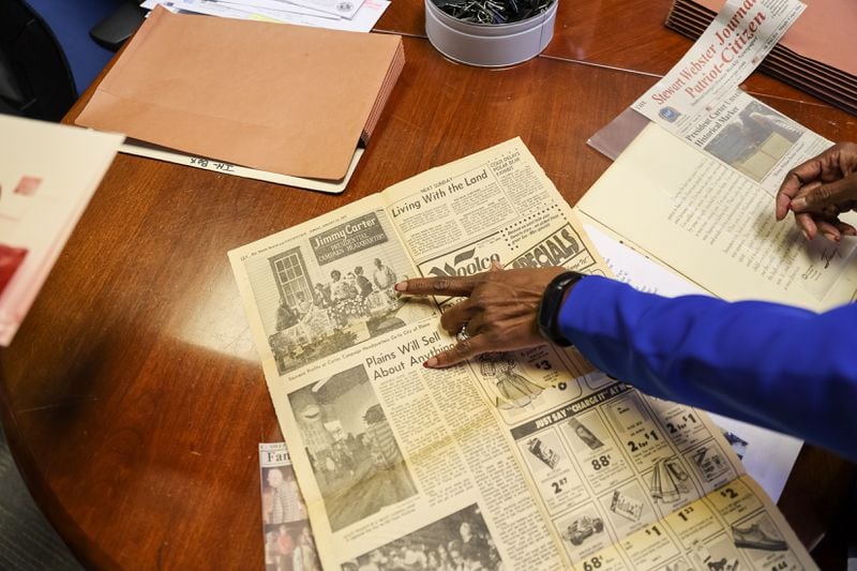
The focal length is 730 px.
What width must the gripper clear to close on the wristwatch at <554, 306>? In cm, please. Leave out the unit.
=> 1.7
How long is the tan folder at <249, 90> from one end to the other? In cm, please. Leave out the unit.
=> 32.8
What is the depth value of the wristwatch at <554, 306>? In cm, please. Leave out the unit.
=> 65.1
